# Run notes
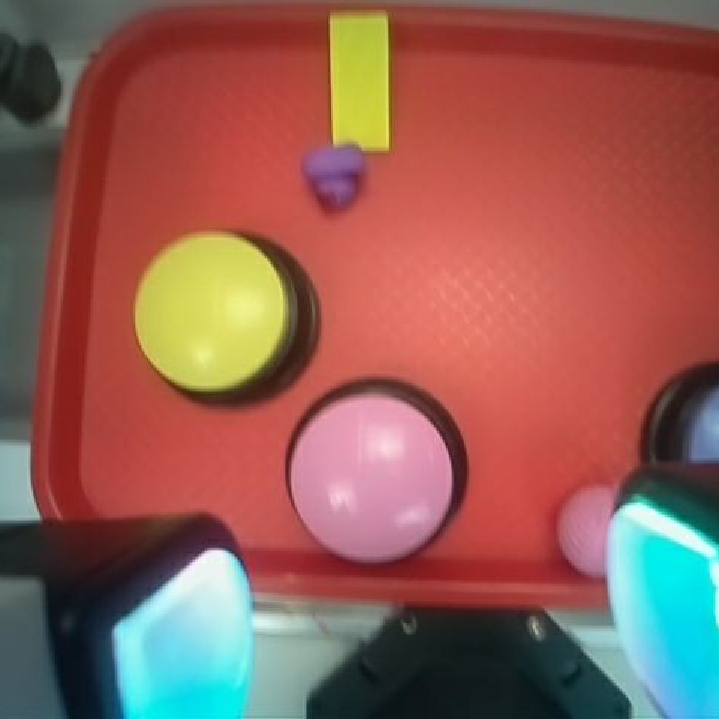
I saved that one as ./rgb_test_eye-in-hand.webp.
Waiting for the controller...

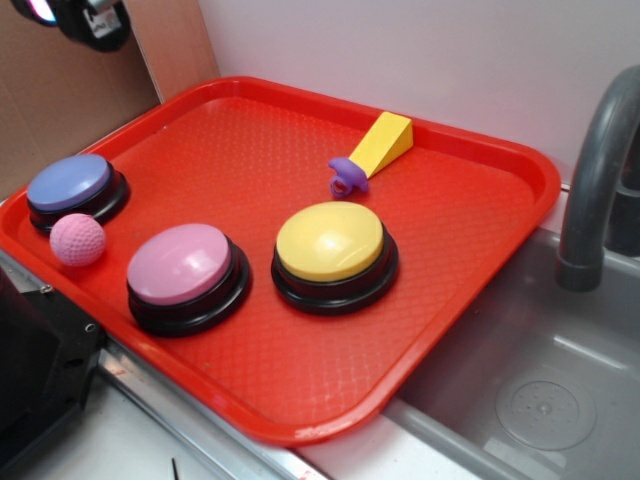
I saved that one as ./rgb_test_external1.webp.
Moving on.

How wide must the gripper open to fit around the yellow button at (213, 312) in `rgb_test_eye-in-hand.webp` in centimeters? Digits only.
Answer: 6.8
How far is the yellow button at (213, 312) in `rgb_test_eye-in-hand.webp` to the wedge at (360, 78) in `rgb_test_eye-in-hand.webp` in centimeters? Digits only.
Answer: 13.6
